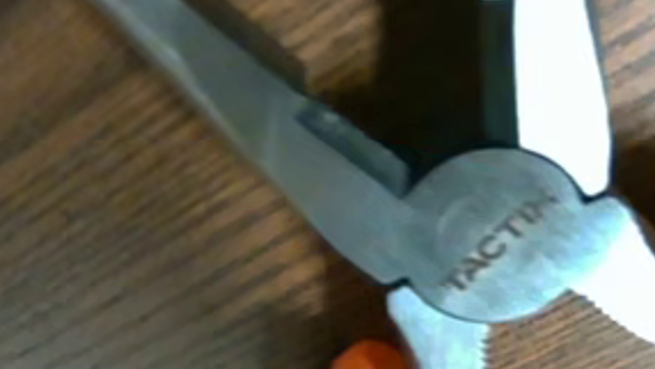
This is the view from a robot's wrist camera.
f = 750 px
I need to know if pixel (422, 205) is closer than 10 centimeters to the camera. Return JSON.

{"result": true}

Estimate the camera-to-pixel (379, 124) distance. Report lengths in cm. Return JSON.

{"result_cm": 7.3}

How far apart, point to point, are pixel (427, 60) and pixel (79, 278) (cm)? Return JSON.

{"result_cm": 4.5}

